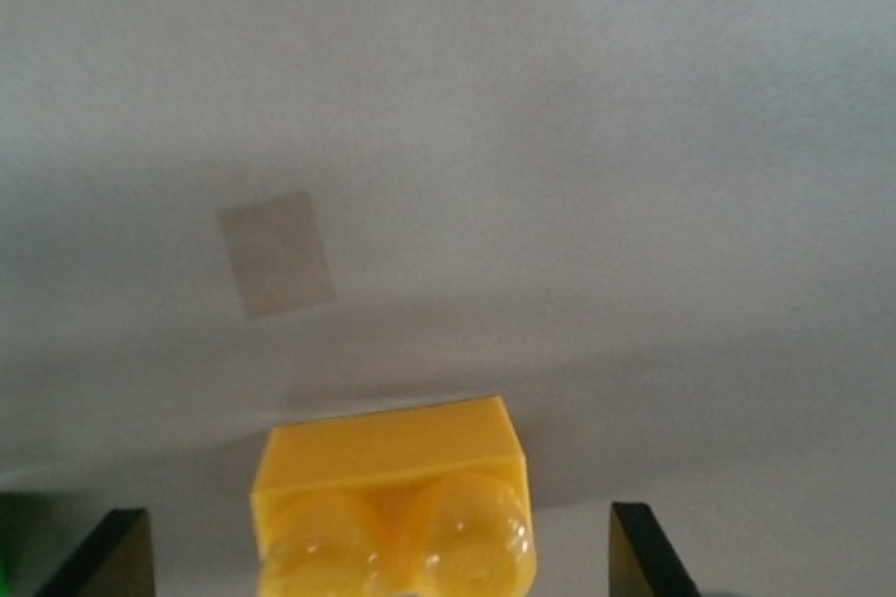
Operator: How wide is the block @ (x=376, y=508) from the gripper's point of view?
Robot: around 60 mm
